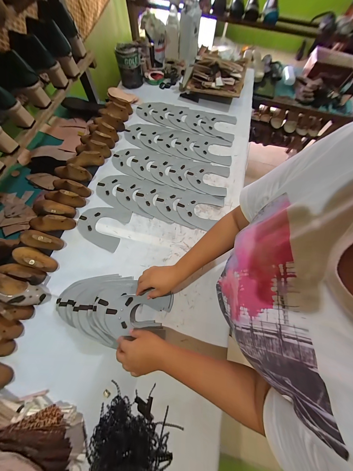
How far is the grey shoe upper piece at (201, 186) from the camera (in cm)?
61.6
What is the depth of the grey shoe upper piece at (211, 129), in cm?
71.6
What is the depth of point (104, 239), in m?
0.53
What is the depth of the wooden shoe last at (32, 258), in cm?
45.9
